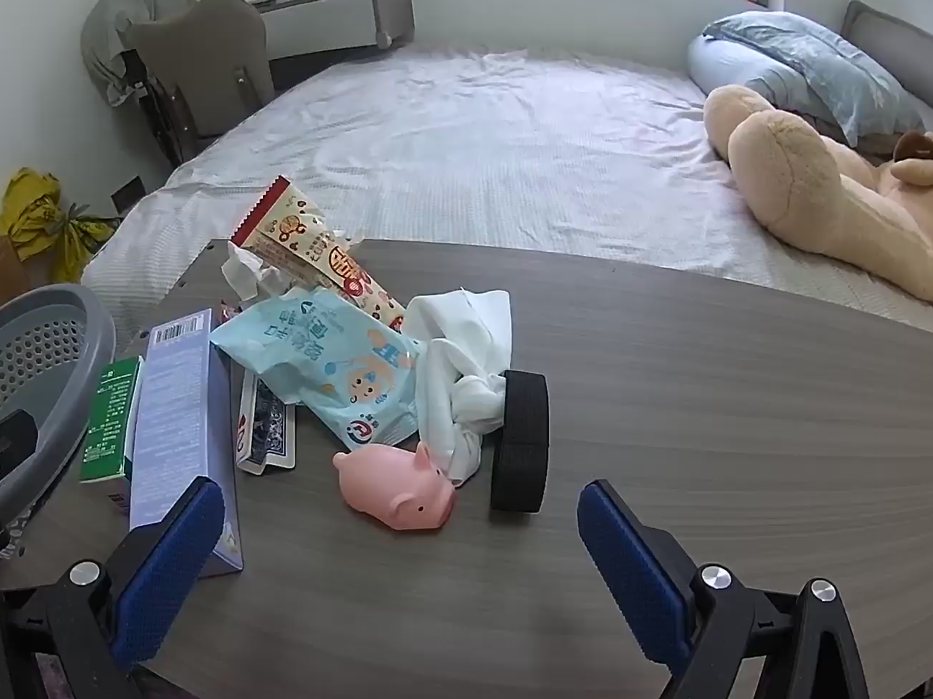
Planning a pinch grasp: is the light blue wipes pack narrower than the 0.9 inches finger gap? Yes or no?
no
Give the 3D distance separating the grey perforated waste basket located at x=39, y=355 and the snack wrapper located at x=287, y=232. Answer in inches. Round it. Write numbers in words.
fourteen inches
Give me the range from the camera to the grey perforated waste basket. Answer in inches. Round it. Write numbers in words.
fourteen inches
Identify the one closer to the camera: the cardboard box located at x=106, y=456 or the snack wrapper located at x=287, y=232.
the cardboard box
